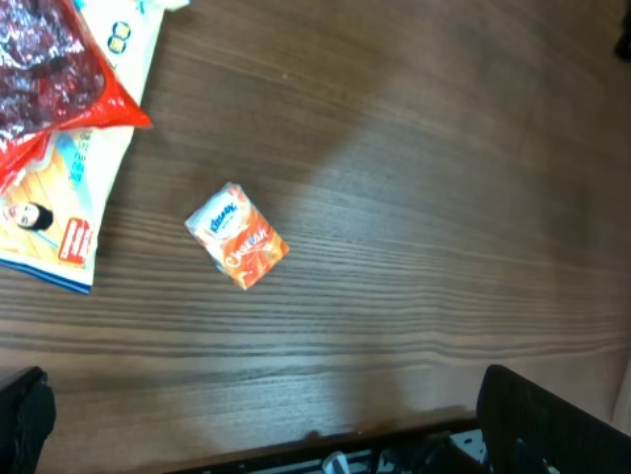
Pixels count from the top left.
Is the flat printed pack at (3, 210) inside a full-height crop that spans from the image's right edge to the gripper?
No.

If rows were numbered upward starting from the bottom edge, which of the small orange pack at (238, 236) or the red packet at (9, 79) would be in a lower-numbered row?
The small orange pack.

If the wrist rolled 180 degrees so the camera is upside down, would the small orange pack at (238, 236) show up to the left or right of the red packet at (9, 79)?
Left.

The arm sets a ruler down so it separates the red packet at (9, 79) from the small orange pack at (238, 236). Which side of the ruler is the red packet at (9, 79) on in the image, right or left?
Left.

Is the flat printed pack at (3, 210) more or less of a hazard to an arm working on the right side of the view than to one on the left?
Less.

If the two objects were slid sideways until they lined up along the camera's line of sight, which would be blocked from view, the small orange pack at (238, 236) or the red packet at (9, 79)?
The small orange pack.

